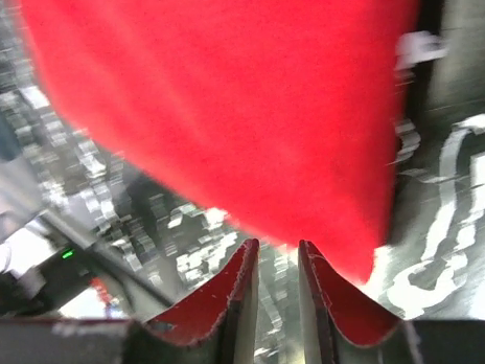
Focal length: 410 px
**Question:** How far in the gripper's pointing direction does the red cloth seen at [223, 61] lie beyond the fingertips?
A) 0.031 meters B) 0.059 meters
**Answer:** B) 0.059 meters

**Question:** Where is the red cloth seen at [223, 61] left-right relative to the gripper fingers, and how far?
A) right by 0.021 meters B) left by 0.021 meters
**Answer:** B) left by 0.021 meters

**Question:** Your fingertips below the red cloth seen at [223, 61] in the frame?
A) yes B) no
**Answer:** A) yes

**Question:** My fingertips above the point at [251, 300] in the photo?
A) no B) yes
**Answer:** B) yes

